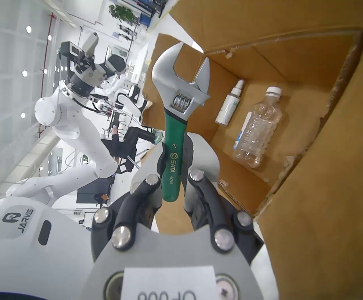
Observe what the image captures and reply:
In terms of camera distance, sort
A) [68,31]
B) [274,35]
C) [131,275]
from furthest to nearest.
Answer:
[68,31] > [274,35] > [131,275]

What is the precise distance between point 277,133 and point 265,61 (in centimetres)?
15.4

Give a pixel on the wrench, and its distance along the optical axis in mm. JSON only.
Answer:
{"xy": [177, 93], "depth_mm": 103}

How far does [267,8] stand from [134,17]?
6481 millimetres

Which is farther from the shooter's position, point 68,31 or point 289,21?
point 68,31

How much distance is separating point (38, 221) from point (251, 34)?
1.868 feet

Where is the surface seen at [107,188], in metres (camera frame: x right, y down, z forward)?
(-2.427, 1.494, 4.860)

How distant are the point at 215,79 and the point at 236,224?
397 mm

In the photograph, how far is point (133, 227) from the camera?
0.202ft

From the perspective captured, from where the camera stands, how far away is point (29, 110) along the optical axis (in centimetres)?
408.6

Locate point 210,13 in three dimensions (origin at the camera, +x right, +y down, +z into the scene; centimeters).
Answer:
(6.0, -21.8, 20.9)

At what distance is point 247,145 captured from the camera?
302mm

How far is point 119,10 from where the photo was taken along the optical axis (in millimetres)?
4408

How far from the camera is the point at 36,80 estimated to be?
165.01 inches

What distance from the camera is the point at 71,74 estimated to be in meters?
0.345

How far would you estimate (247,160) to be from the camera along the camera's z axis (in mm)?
308

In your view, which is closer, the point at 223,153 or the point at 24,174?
the point at 223,153

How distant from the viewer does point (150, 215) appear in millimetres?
82
